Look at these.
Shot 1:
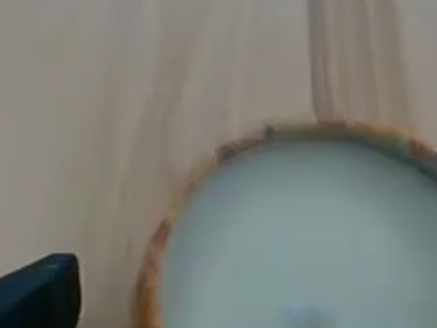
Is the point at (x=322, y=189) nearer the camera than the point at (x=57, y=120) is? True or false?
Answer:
true
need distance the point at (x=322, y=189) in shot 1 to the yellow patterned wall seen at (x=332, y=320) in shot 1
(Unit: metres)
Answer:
0.02m
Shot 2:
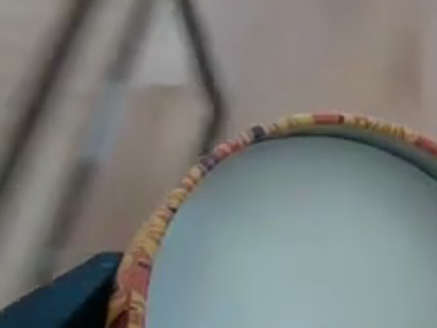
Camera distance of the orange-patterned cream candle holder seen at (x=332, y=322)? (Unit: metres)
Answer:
0.08m
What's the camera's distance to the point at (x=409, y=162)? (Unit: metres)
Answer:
0.09m
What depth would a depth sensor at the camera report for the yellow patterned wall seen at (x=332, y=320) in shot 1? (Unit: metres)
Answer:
0.10m
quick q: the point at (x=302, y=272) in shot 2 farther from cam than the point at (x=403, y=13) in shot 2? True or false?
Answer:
false
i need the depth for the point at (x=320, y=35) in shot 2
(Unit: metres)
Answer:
0.46m
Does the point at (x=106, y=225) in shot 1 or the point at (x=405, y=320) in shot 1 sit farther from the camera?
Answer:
the point at (x=106, y=225) in shot 1
